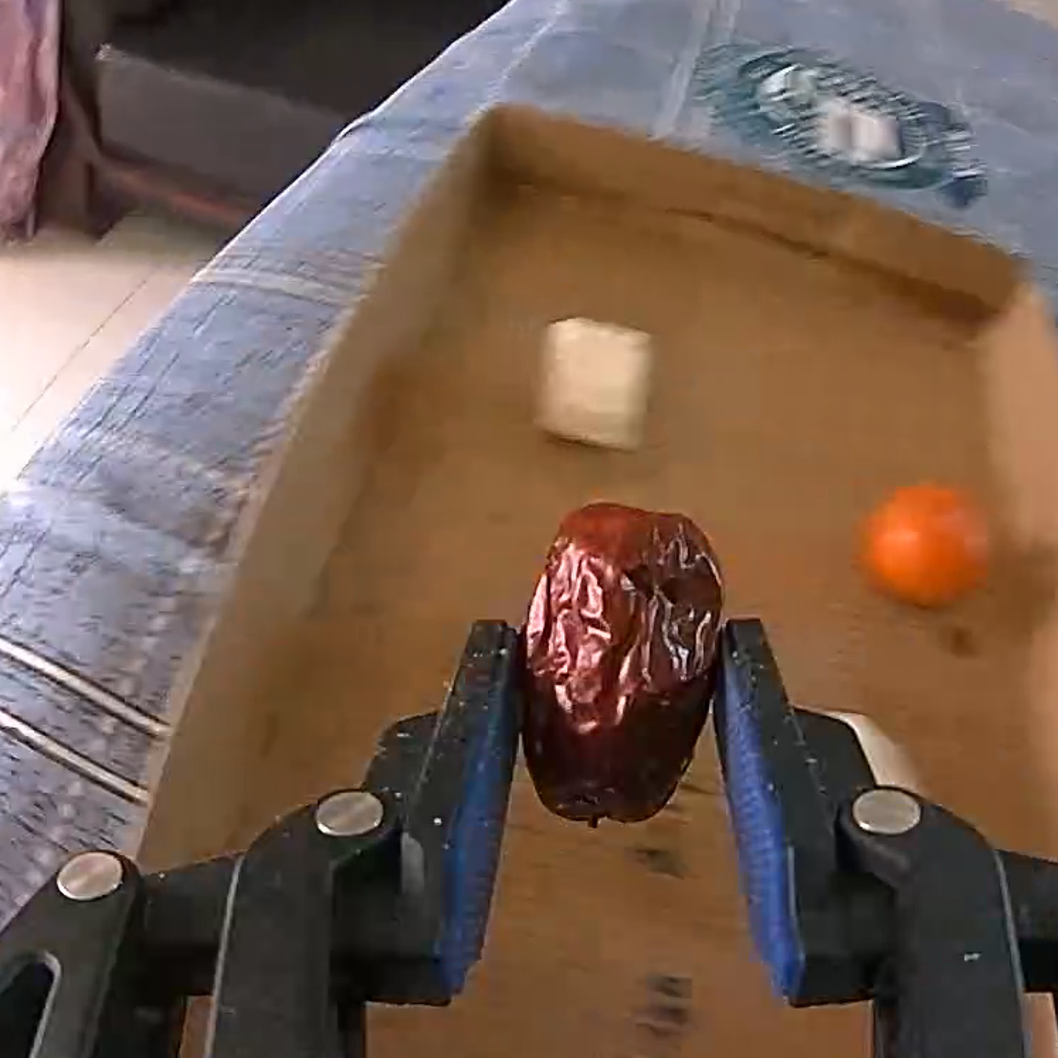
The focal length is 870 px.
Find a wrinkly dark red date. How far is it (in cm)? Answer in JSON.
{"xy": [621, 680], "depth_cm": 10.5}
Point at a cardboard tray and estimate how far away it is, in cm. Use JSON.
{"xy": [342, 545], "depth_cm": 20.3}
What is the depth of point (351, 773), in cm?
16.8
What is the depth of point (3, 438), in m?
0.99
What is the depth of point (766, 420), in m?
0.26
